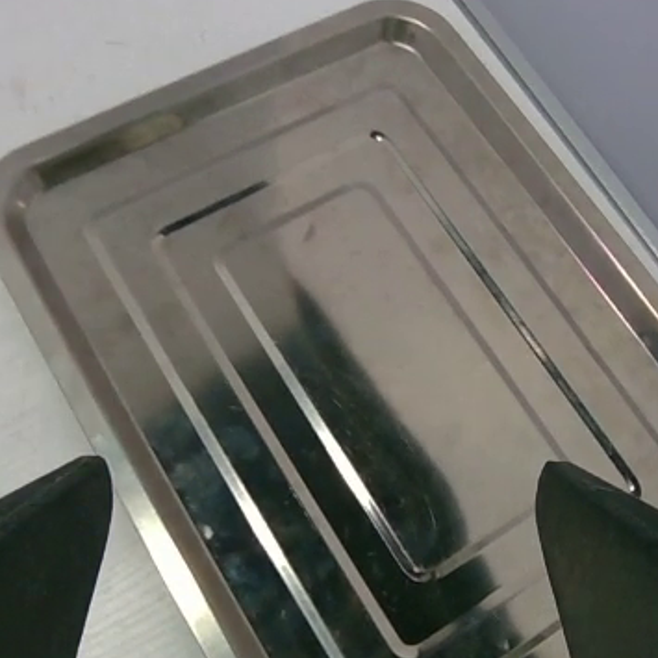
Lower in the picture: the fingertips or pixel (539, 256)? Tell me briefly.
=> In the picture, the fingertips appear lower than pixel (539, 256).
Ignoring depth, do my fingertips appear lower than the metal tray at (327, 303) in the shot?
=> Yes.
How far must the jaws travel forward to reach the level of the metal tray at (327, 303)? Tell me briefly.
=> That'd be 16.6 centimetres.
